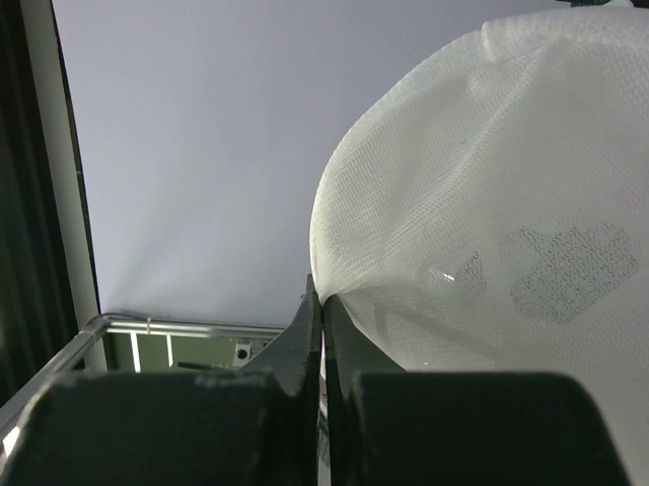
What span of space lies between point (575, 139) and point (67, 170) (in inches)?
112.59

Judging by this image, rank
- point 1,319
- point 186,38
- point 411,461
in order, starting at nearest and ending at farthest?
point 411,461 < point 186,38 < point 1,319

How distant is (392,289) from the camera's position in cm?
14.9

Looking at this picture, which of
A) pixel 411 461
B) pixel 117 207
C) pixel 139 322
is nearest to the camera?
pixel 411 461

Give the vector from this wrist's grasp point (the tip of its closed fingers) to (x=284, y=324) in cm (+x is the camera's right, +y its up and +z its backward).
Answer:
(-10.7, -17.1, -82.9)

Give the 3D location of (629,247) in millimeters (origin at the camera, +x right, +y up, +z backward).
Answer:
(107, 0, -140)

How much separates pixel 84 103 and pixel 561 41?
36.01 inches

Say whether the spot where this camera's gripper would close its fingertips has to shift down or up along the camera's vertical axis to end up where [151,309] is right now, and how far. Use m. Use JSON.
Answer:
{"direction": "down", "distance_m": 0.133}

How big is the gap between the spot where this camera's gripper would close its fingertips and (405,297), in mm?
31

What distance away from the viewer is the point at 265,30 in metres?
0.738

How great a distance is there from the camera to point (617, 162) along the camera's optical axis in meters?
0.138

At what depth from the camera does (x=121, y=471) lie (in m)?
0.029

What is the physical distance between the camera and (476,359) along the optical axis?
15.4 centimetres

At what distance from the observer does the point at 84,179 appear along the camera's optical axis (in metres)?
0.863

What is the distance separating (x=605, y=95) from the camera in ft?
0.430

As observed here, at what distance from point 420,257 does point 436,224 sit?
0.014 m

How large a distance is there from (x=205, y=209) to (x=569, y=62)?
32.45 inches

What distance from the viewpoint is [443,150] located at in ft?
0.474

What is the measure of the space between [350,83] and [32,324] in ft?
8.412

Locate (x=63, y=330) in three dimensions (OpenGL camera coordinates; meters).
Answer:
(-1.725, -0.542, -2.555)

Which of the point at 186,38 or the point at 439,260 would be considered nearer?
the point at 439,260

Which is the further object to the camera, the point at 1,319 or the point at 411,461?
the point at 1,319

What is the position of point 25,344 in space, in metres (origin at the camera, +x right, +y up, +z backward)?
(-1.817, -0.586, -2.355)

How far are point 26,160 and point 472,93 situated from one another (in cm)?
279.4

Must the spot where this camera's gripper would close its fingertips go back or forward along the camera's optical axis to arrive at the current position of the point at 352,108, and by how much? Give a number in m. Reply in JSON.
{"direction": "forward", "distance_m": 0.637}

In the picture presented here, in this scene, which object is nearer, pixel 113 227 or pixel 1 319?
pixel 113 227

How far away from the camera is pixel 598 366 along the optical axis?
144 mm
